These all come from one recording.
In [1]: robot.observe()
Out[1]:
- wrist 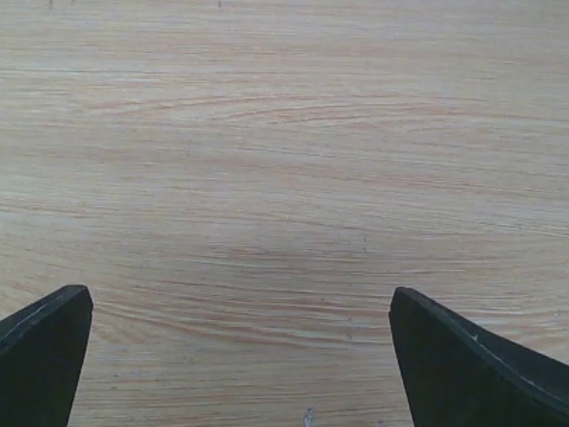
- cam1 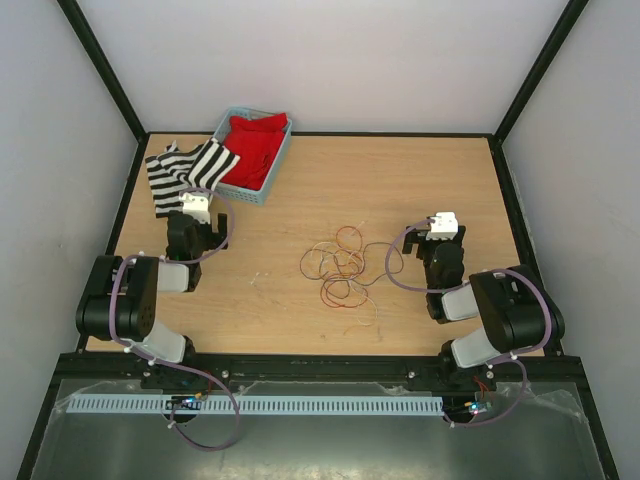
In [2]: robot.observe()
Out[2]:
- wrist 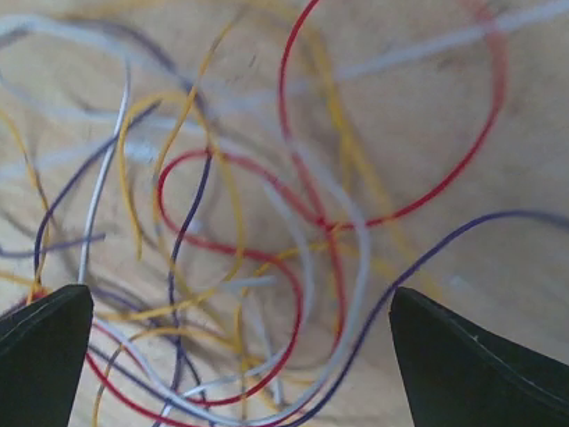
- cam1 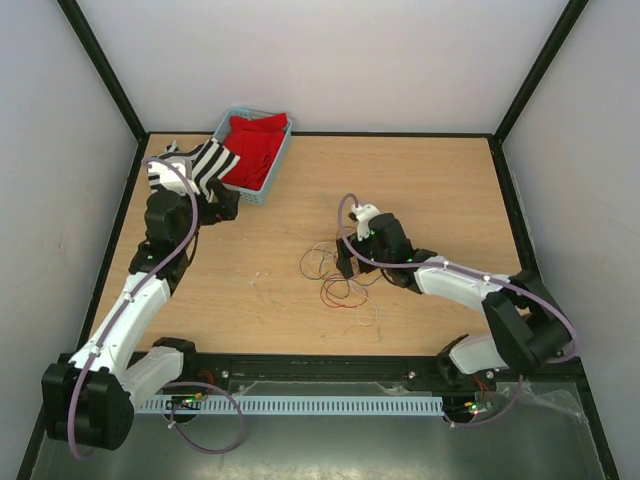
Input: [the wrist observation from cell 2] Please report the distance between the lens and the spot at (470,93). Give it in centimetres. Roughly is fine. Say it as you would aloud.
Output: nineteen centimetres
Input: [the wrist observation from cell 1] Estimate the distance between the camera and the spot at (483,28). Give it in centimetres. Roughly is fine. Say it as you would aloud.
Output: thirty-six centimetres
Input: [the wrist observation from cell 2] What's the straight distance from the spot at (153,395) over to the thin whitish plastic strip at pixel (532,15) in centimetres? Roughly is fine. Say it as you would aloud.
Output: nineteen centimetres
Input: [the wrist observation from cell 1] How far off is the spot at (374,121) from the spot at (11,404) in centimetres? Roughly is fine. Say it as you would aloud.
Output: twenty-four centimetres
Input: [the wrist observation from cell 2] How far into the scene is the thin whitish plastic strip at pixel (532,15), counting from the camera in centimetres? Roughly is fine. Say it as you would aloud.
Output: nineteen centimetres
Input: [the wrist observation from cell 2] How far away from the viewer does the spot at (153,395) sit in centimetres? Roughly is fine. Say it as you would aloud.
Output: twenty centimetres
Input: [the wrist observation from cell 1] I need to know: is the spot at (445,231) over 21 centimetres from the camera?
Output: yep
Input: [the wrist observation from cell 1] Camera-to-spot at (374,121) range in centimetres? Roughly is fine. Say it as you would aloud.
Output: thirty centimetres
